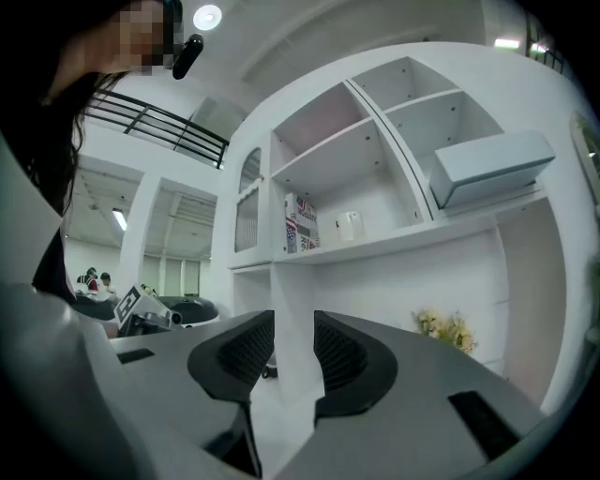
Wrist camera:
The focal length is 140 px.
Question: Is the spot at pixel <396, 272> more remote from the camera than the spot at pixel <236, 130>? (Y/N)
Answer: N

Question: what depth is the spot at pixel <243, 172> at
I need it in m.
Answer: 0.68

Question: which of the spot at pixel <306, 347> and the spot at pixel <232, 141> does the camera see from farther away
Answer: spot at pixel <232, 141>

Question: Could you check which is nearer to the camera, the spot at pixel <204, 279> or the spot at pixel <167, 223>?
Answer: spot at pixel <167, 223>

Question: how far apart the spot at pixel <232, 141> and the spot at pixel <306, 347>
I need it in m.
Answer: 2.94

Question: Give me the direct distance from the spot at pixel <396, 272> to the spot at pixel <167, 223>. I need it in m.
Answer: 3.92

